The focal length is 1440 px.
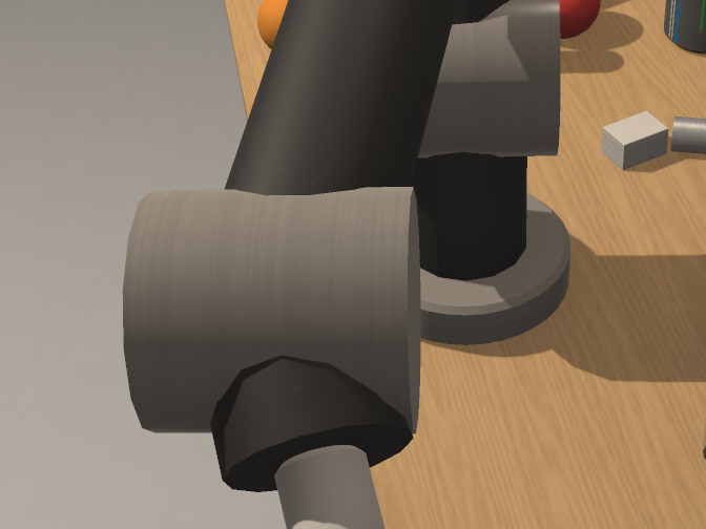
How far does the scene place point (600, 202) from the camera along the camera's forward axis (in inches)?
42.37

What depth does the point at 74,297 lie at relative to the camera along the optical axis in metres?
2.407

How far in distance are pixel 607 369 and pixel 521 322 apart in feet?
0.212

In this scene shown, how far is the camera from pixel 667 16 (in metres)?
1.219

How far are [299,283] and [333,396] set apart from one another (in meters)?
0.048

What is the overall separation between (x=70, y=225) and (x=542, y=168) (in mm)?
1582

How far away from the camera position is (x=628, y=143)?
1089 mm

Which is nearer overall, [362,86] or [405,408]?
[405,408]

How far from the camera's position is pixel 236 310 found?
0.593 meters

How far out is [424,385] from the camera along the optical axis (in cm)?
94.4

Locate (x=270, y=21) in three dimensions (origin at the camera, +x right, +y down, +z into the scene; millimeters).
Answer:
(-70, -206, 1226)

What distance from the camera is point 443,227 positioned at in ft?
3.090

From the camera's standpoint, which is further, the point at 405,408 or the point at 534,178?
the point at 534,178

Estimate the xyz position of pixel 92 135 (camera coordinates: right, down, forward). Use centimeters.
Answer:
(-49.8, -24.7, 276.2)

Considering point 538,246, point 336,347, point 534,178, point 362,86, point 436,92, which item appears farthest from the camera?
point 534,178

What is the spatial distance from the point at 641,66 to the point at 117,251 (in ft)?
4.737

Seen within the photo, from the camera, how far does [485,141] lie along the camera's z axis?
0.881 meters
